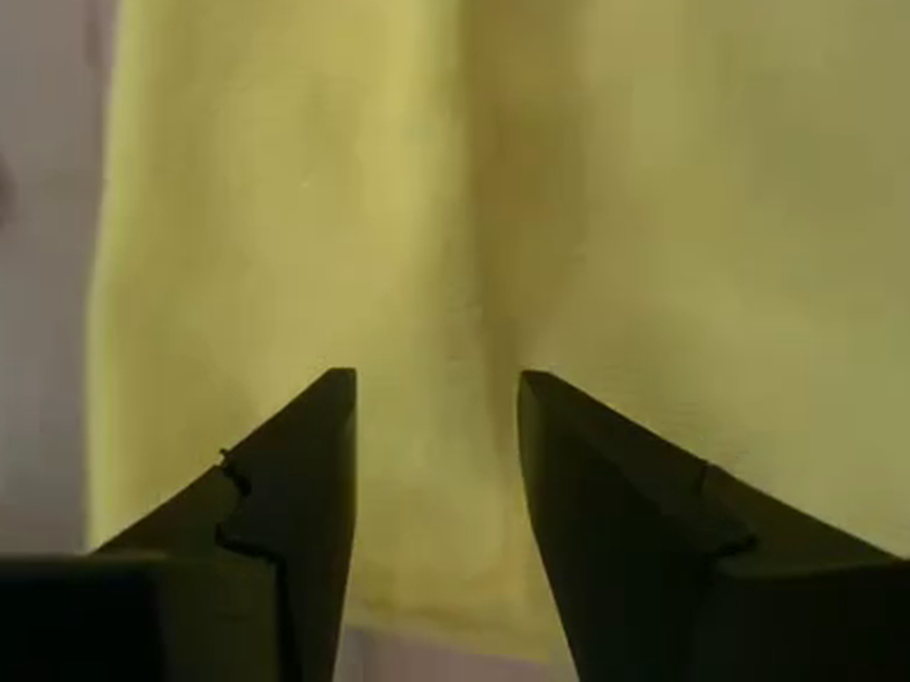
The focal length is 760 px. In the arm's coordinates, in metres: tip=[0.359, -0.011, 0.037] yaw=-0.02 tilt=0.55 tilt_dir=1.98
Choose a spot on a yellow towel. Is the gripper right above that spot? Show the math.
Yellow towel: at (624, 115)
Where the gripper would land: (465, 398)
Offset right in the image ≈ 0.030 m
Offset up in the image ≈ 0.049 m
Image right, in the arm's axes = (cos(yaw), sin(yaw)) = (cos(-0.02), sin(-0.02)) = (1.000, -0.020)
Image up, in the arm's axes = (-sin(yaw), cos(yaw)) = (0.020, 1.000)
Move = offset right · image right + offset up · image up = 0.030 · (1.000, -0.020) + 0.049 · (0.020, 1.000) = (0.031, 0.048) m
Target = tip + move = (0.359, -0.011) + (0.031, 0.048) = (0.390, 0.037) m
Length of the move = √(0.031² + 0.048²) = 0.057 m
Lined up (within 0.02 m)? 0.057 ≥ 0.02, so no
